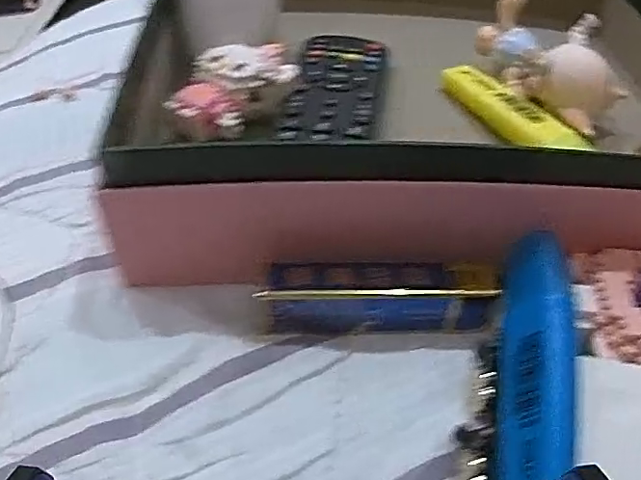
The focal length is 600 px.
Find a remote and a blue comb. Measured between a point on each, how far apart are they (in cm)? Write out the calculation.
Remote: at (336, 91), depth ≈ 25.4 cm
Blue comb: at (534, 380), depth ≈ 15.7 cm
Offset across the image ≈ 12.6 cm
Depth offset = 25.4 − 15.7 = 9.7 cm
Total distance = √(offset across the image² + depth offset²) = √(12.6² + 9.7²) = 15.9 cm
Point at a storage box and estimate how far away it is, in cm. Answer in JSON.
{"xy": [452, 230], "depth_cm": 19.3}
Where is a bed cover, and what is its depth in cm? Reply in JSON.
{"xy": [173, 438], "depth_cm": 17.1}
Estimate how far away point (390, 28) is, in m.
0.326
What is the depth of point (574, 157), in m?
0.172
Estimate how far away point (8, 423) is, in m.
0.170
